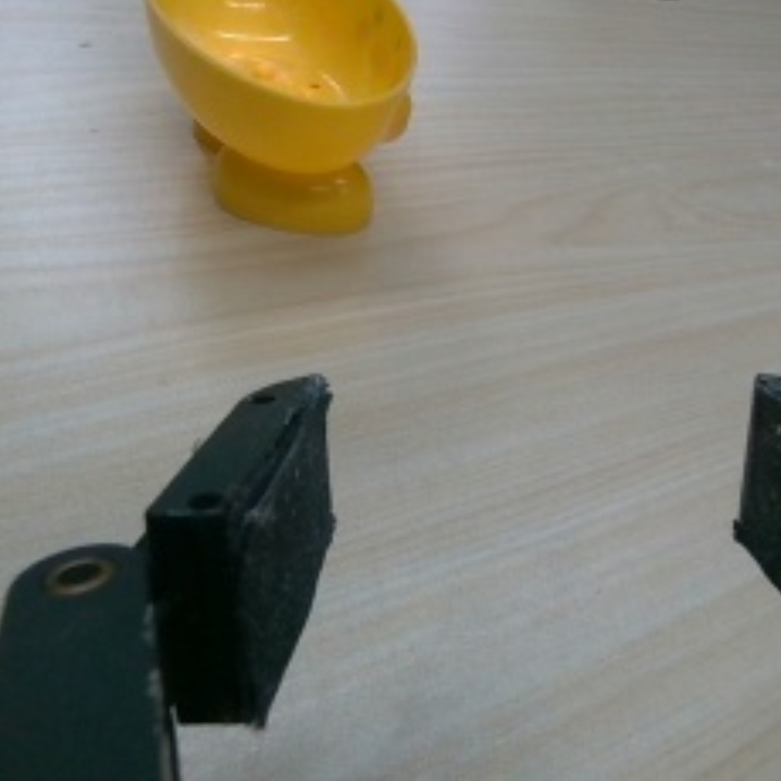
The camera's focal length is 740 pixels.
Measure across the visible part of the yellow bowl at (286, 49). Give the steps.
Actual size ≈ 6.2 cm
Opposite edges: (181, 98), (405, 98)
Apparent size = 405 - 181 = 224 px
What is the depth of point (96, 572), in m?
0.066
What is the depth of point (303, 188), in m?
0.226
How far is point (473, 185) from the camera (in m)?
0.285
